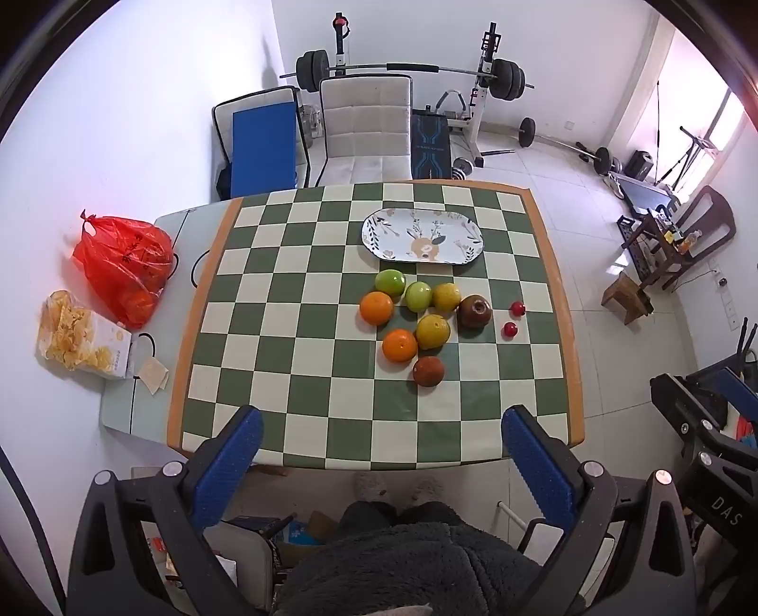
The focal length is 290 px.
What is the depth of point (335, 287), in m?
0.619
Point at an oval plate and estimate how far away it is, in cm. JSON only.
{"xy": [398, 234], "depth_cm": 66.5}
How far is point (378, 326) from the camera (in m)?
0.582
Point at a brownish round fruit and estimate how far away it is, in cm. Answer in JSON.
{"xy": [427, 371], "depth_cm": 49.6}
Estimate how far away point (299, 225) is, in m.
0.693
